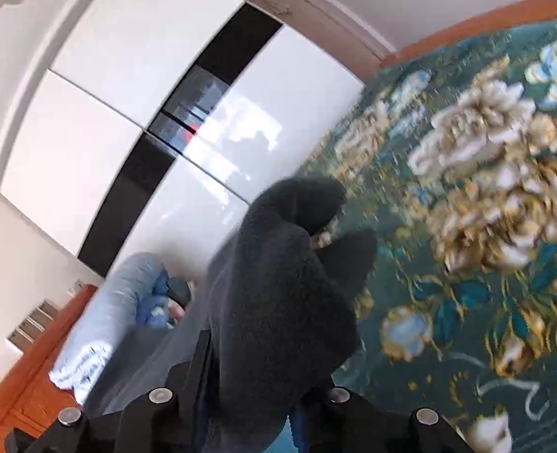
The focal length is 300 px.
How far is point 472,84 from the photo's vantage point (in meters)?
0.50

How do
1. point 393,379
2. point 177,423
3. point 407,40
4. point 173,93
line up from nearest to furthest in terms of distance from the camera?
point 177,423
point 393,379
point 173,93
point 407,40

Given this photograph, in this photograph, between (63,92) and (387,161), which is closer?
(387,161)

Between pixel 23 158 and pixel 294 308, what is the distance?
96.65 inches

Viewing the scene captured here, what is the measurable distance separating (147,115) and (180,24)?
24.87 inches

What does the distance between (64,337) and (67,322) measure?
0.434 feet

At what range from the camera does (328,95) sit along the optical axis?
167.3 cm

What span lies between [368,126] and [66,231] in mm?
2062

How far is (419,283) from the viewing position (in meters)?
0.35

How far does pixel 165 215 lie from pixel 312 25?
8.533ft

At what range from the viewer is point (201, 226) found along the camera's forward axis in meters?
1.86

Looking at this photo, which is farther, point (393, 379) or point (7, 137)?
point (7, 137)

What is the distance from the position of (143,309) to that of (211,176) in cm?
91.2

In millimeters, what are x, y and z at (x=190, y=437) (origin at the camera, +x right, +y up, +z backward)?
(-19, -47, -53)

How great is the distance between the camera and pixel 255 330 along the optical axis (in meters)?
0.08

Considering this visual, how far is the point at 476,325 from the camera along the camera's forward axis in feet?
0.79

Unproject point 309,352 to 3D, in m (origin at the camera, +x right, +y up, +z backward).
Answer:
(0.009, -0.033, -0.075)

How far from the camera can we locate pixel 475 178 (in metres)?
0.37

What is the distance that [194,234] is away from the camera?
1.88 metres

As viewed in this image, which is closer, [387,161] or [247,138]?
[387,161]

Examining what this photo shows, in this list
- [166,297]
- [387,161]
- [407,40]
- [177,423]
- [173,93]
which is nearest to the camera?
[177,423]

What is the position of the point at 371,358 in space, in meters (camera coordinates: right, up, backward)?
(0.122, -0.162, -0.339)

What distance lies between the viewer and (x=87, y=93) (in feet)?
5.00
